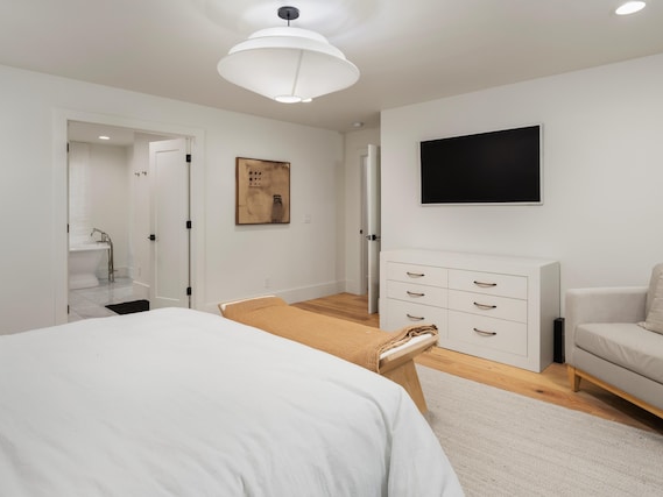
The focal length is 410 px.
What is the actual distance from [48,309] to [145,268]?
2.24m

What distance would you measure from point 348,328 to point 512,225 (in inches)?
85.0

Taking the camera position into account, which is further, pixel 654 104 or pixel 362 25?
pixel 654 104

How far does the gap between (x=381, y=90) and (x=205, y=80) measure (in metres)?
1.61

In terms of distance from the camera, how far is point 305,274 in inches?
222

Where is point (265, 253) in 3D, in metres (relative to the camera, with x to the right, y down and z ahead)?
(-0.84, 0.06, 5.12)

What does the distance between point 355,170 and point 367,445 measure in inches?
200

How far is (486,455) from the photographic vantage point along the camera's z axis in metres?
2.02

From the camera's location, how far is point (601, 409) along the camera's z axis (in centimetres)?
252

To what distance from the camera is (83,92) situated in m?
3.61

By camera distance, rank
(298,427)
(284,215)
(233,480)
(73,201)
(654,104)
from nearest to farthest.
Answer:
(233,480) → (298,427) → (654,104) → (284,215) → (73,201)

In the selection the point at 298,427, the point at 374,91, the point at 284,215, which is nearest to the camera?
the point at 298,427

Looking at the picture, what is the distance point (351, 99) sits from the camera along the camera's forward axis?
4.14 meters

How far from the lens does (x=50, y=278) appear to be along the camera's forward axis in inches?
139

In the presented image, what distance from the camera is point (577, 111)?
3392 mm

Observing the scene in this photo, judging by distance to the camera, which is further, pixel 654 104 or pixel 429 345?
pixel 654 104

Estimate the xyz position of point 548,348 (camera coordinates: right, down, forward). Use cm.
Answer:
(174, 81, 328)

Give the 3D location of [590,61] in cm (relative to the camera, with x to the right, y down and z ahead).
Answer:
(200, -145, 316)

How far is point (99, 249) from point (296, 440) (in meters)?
6.73

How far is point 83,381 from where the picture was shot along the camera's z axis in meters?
1.29

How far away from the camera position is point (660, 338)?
7.75 ft

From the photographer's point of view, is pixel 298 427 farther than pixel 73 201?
No

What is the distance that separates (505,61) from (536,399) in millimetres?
2490
